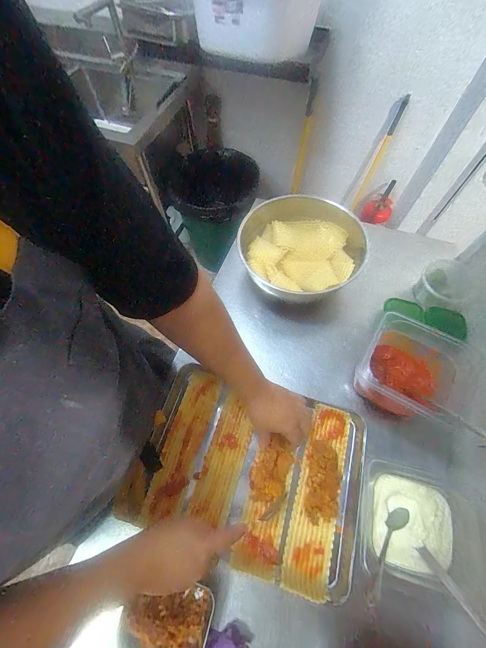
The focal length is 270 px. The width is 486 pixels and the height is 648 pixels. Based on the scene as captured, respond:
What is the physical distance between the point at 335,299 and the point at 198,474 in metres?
0.485

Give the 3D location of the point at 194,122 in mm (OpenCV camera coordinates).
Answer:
(-227, -940, 1258)

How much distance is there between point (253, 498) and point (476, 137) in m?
1.417

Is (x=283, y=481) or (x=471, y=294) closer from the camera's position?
(x=283, y=481)

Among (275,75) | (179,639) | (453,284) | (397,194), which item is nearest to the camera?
(179,639)

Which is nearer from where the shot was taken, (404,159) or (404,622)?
(404,622)

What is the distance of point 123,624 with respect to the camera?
0.409 meters

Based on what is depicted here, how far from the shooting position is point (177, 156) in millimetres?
1439

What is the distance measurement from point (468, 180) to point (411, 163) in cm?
25.4

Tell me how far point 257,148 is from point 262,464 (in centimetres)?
137.5

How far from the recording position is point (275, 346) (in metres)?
0.642

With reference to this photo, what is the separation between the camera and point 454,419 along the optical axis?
41.9 centimetres

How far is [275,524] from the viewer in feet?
1.574

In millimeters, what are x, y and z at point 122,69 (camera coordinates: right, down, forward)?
(-515, -1085, 1147)

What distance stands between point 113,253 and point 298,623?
624mm

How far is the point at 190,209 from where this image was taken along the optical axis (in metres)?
1.231

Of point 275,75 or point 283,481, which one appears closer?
point 283,481

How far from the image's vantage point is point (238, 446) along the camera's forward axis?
540 mm

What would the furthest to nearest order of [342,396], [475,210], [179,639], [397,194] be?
[397,194]
[475,210]
[342,396]
[179,639]

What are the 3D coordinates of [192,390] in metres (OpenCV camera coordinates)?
(-0.110, 0.145, 0.587)

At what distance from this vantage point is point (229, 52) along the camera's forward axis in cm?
84.6

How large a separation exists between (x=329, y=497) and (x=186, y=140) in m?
1.566

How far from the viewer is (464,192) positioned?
1.154 m
